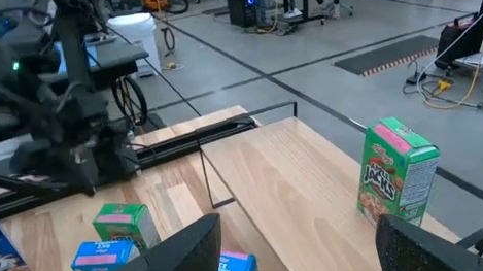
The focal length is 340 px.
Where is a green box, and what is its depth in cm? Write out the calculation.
Location: (123, 222)
Endpoints: (95, 228), (154, 228)
Size in pixels = 154 - 95 = 59 px
Real size ~ 8.7 cm
Distance from the camera = focal length * real size / size in pixels = 340 * 8.7 / 59 = 50.1 cm
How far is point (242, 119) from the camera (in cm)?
93.3
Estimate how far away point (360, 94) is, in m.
2.969
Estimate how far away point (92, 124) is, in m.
0.509
